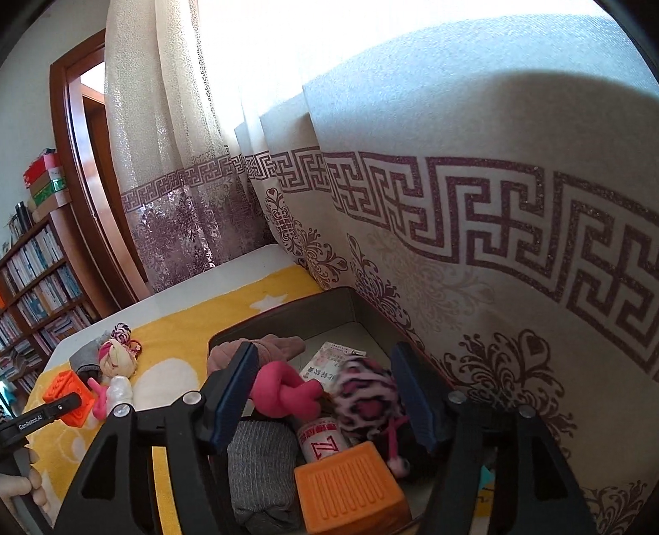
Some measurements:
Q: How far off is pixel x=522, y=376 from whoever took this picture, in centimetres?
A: approximately 10.1 centimetres
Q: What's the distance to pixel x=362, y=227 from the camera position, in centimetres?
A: approximately 18.1 centimetres
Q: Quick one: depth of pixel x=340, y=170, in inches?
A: approximately 6.4 inches
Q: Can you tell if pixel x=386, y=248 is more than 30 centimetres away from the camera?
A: no
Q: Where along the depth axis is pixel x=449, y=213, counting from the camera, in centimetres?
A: approximately 10.1 centimetres
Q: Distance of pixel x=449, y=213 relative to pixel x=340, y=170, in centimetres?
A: approximately 8.6 centimetres
